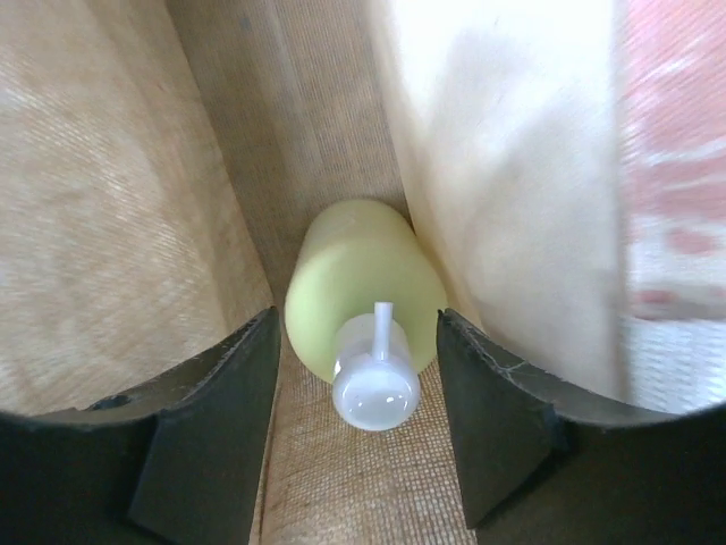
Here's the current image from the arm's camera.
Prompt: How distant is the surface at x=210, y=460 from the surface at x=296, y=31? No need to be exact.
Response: My estimate is 250 millimetres.

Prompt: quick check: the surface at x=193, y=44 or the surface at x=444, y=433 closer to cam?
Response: The closer one is the surface at x=444, y=433.

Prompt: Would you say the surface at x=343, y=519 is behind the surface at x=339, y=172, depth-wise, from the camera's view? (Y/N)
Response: N.

